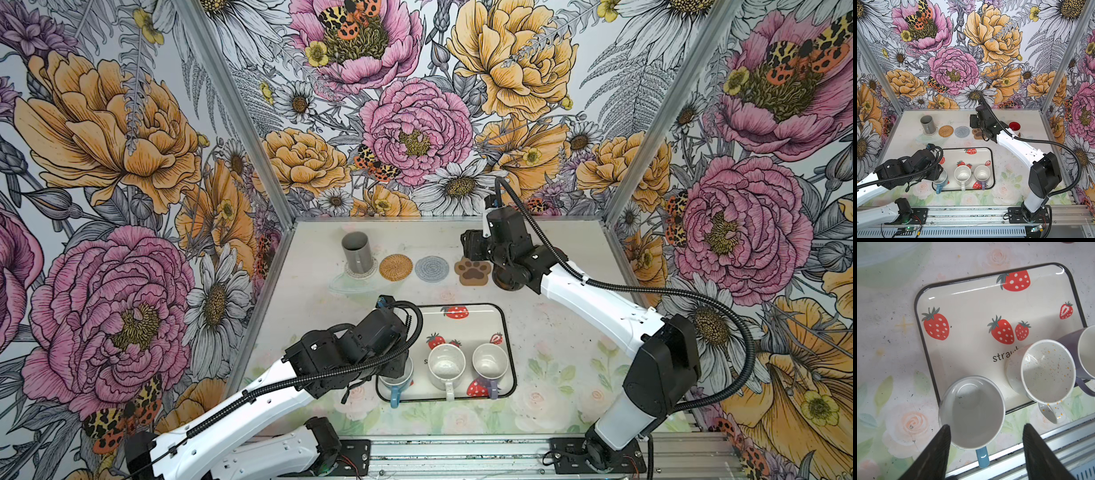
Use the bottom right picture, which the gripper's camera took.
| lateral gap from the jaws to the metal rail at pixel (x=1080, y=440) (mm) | right: 216 |
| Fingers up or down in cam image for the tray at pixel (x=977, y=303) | up |
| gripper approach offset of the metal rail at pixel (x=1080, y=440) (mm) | 130 |
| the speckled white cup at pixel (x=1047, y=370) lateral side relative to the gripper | right |
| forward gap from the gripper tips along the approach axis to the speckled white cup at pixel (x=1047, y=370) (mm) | 163 |
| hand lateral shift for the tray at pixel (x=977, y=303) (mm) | left: 18 |
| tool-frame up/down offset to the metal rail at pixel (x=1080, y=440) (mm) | down: 211 |
